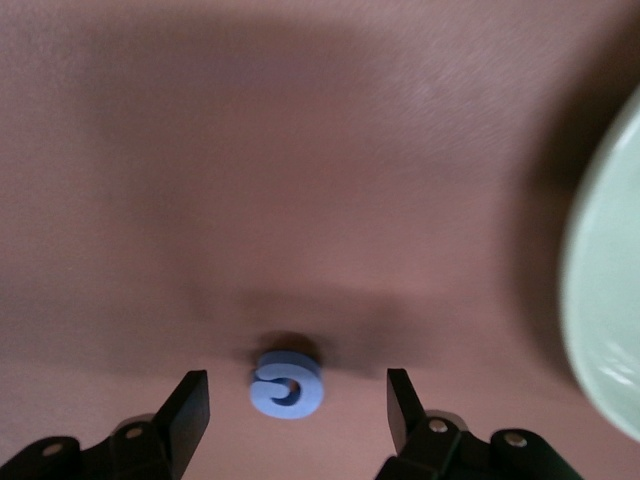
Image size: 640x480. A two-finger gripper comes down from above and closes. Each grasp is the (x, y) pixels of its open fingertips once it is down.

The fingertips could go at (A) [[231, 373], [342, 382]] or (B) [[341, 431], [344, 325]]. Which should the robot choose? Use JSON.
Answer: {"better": "A", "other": "misses"}

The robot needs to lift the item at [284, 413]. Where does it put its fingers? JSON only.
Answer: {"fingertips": [[227, 377], [347, 385]]}

